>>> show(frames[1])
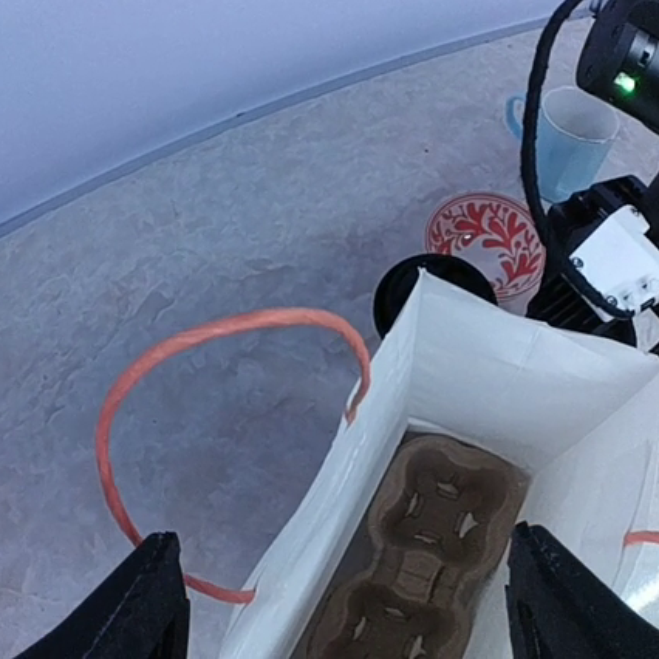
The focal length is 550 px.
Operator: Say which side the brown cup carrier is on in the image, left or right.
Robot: right
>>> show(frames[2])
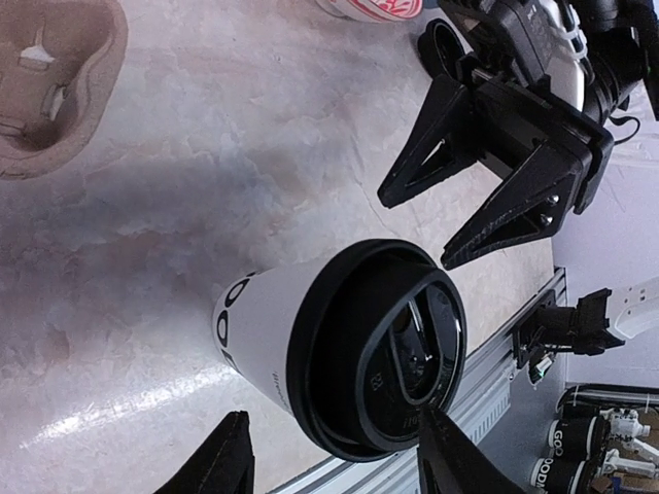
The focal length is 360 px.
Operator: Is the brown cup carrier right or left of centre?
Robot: left
